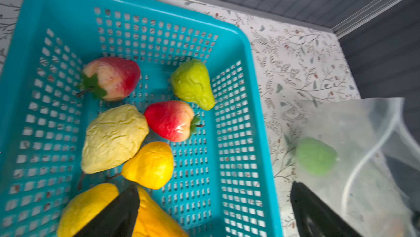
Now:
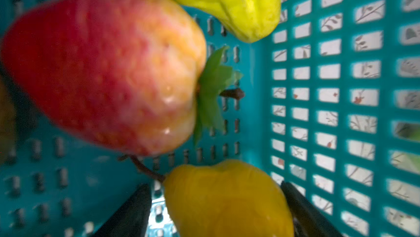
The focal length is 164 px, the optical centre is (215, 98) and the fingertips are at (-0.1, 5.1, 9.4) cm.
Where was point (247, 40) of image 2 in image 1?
[206, 109]
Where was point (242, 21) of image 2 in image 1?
[203, 104]
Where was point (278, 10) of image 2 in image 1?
[214, 101]
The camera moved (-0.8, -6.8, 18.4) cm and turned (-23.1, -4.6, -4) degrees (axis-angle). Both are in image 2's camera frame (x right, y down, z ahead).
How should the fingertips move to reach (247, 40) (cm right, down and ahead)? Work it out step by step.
Same point in image 1: (206, 109)
Lens distortion: small
With the camera's turn undone = (206, 109) rotated by (23.1, 4.6, 4) degrees = (221, 41)
Shift in x = 221 - 247 = -26 px
Pixels from centre = 221 - 215 = 6 px
Depth = (focal length * move right - pixels from centre * move ahead) / shift = (164 * (-0.8) - 6 * 18.4) / (-26) = (-131.2 - 110.4) / (-26) = -241.6 / (-26) = 9.3 cm
Right of the camera ≈ 1.8 cm
Down from the camera ≈ -3.0 cm
From the fingertips = (right, down, depth) - fingertips = (1.8, -3.0, 9.3) - (-0.1, 5.1, 9.4) = (1.9, -8.1, -0.1) cm
If I closed now, would that point be between the fingertips? no
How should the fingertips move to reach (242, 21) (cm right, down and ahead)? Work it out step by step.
Same point in image 1: (203, 104)
Lens distortion: small
With the camera's turn undone = (203, 104) rotated by (23.1, 4.6, 4) degrees = (218, 35)
Shift in x = 218 - 242 = -24 px
Pixels from centre = 218 - 215 = 3 px
Depth = (focal length * move right - pixels from centre * move ahead) / shift = (164 * (-0.8) - 3 * 18.4) / (-24) = (-131.2 - 55.2) / (-24) = -186.4 / (-24) = 7.8 cm
Right of the camera ≈ 1.3 cm
Down from the camera ≈ -3.4 cm
From the fingertips = (right, down, depth) - fingertips = (1.3, -3.4, 7.8) - (-0.1, 5.1, 9.4) = (1.4, -8.5, -1.6) cm
If I closed now, would that point be between the fingertips? no
